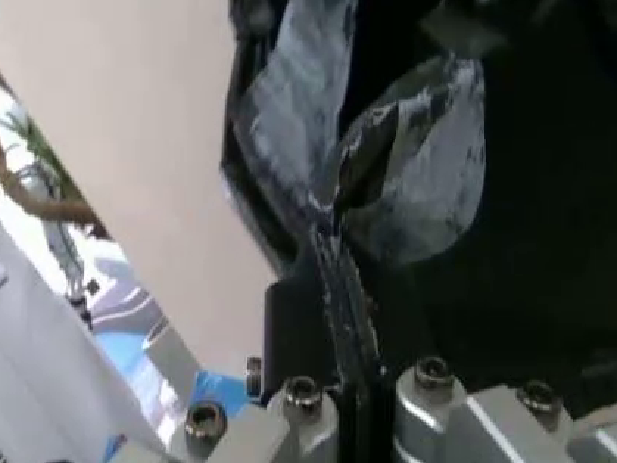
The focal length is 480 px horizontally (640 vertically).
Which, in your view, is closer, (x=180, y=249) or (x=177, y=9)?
(x=177, y=9)

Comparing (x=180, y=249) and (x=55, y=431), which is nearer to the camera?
(x=180, y=249)

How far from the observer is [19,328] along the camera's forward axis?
102.9 centimetres

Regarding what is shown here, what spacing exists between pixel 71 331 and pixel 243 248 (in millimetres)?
756

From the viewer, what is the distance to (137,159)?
0.577 metres

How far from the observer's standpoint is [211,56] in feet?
1.524

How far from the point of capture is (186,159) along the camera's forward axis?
538 millimetres

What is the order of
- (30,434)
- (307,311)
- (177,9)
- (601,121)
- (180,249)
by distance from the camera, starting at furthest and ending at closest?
1. (30,434)
2. (180,249)
3. (177,9)
4. (601,121)
5. (307,311)

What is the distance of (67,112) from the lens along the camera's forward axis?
60.0 centimetres

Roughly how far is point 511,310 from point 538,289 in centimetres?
2.1

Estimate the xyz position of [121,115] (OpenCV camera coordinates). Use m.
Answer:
(-0.223, -0.103, 0.557)

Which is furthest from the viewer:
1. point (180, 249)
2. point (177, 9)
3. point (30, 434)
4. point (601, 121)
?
point (30, 434)

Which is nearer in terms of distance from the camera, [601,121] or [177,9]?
[601,121]

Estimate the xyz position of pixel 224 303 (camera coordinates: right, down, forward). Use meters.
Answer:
(-0.111, 0.070, 0.615)

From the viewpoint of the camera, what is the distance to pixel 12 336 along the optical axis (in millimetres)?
1013

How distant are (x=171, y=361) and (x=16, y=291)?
0.381 meters

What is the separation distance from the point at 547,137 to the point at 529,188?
0.087 ft

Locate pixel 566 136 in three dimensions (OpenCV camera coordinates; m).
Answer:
(0.156, -0.043, 0.303)

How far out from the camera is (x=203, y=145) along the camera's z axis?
51.7 centimetres

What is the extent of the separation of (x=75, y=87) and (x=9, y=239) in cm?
66.8

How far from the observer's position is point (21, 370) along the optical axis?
1.006m

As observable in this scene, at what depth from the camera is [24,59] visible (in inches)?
23.46

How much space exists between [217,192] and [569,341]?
355mm
